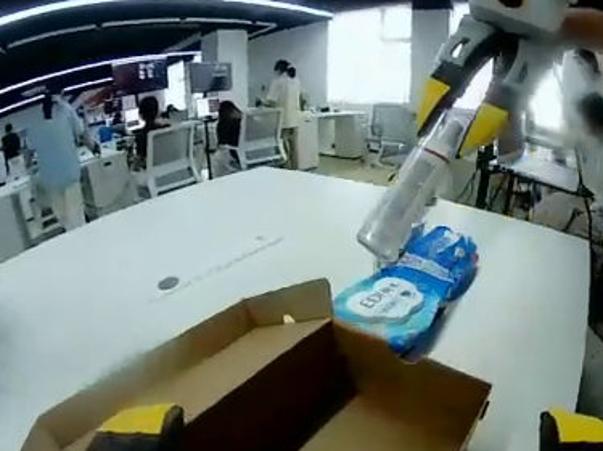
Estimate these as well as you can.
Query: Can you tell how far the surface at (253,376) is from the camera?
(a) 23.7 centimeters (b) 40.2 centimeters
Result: a
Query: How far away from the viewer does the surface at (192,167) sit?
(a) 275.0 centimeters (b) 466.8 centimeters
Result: a
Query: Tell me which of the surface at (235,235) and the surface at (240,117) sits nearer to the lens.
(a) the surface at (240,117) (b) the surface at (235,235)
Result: b
